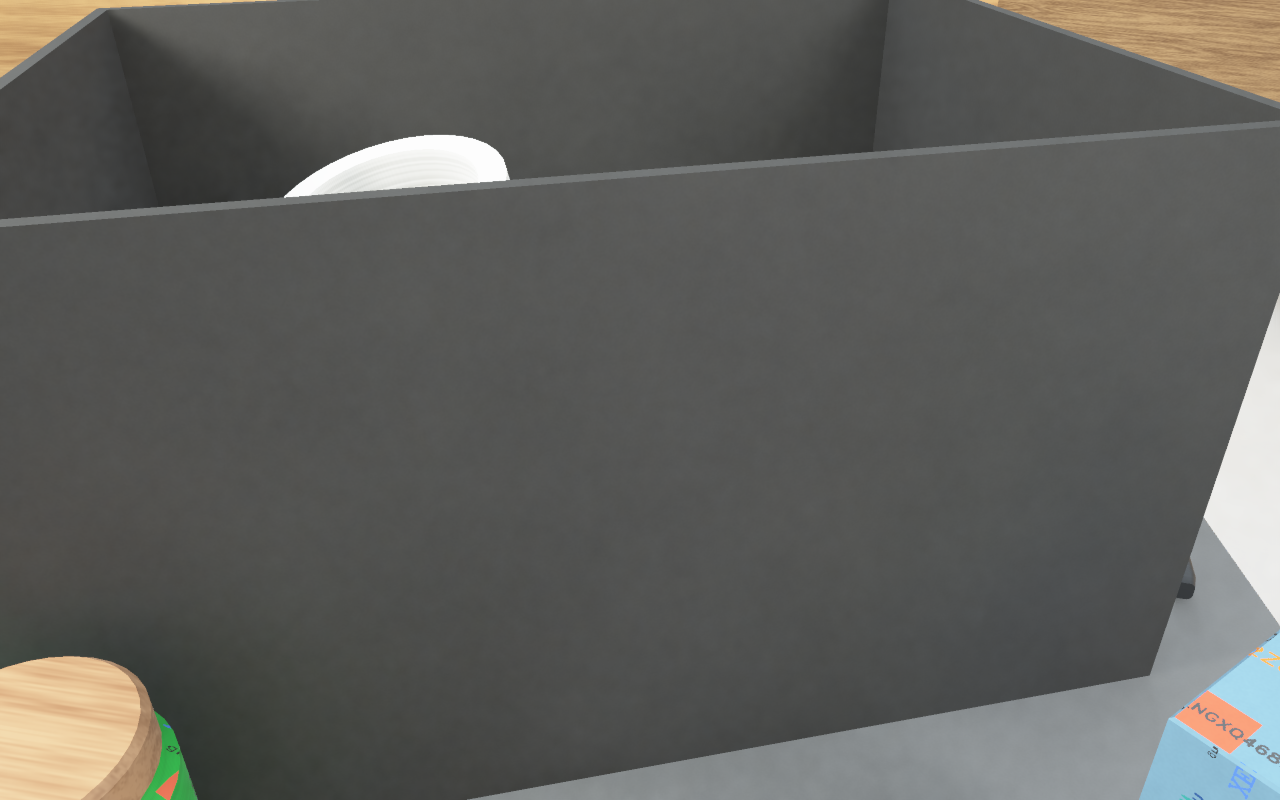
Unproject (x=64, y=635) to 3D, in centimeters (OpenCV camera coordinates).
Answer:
(-16.3, 6.7, 28.8)

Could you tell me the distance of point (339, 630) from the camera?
30.8 cm

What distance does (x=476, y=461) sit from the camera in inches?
11.35

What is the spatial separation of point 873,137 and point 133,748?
1.590 feet

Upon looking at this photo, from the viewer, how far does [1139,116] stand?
36.5cm

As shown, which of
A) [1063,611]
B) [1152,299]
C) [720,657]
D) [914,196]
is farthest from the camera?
[1063,611]

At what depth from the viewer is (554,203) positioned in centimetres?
25.5

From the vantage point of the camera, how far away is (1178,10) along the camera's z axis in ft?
9.954

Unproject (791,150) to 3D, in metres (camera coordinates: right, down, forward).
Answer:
(0.086, -0.141, 0.577)

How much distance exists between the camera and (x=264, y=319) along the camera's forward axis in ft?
0.834

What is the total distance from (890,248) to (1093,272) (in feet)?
0.221

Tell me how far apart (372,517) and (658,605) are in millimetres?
97

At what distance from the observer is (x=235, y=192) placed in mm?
524

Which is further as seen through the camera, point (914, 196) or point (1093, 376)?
point (1093, 376)

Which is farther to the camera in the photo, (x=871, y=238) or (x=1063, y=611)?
(x=1063, y=611)

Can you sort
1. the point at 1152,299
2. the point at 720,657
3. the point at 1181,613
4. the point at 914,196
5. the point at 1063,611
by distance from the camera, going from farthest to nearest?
the point at 1181,613
the point at 1063,611
the point at 720,657
the point at 1152,299
the point at 914,196

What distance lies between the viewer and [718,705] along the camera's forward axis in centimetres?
36.0

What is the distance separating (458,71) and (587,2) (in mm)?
74

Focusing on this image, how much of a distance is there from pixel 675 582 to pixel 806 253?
0.379ft

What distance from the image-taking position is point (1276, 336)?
8.769ft

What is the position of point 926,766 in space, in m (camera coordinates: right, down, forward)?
(0.104, 0.132, 0.367)

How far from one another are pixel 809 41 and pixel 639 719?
372 mm

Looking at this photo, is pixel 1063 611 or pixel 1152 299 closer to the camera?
pixel 1152 299
